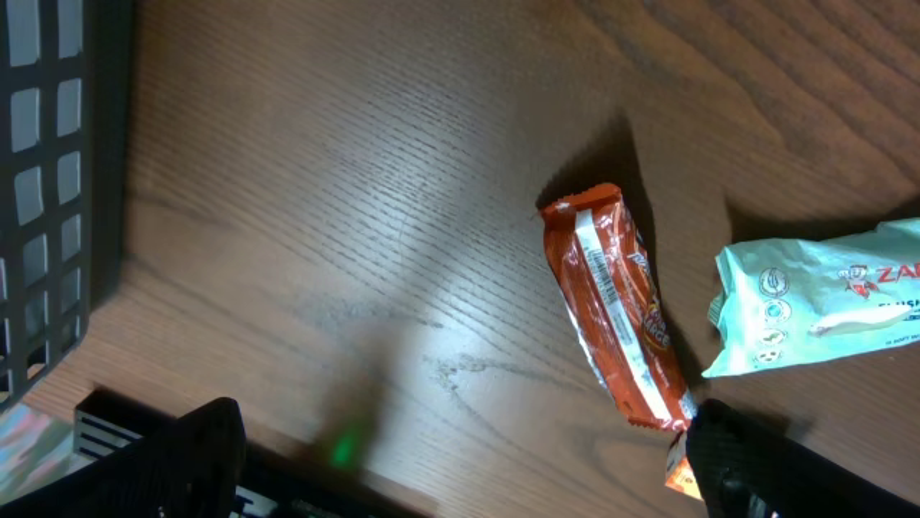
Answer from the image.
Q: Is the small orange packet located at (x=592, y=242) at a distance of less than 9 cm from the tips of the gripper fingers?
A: no
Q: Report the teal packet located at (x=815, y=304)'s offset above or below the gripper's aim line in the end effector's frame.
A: down by 4.1 cm
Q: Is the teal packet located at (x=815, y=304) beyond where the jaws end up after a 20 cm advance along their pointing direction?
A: no
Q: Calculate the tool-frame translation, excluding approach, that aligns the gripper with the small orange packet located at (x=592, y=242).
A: right by 6.5 cm, down by 2.2 cm
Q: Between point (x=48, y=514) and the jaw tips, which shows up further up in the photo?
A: the jaw tips
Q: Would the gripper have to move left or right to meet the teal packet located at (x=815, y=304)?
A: right
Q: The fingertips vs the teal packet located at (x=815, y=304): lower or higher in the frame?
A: lower
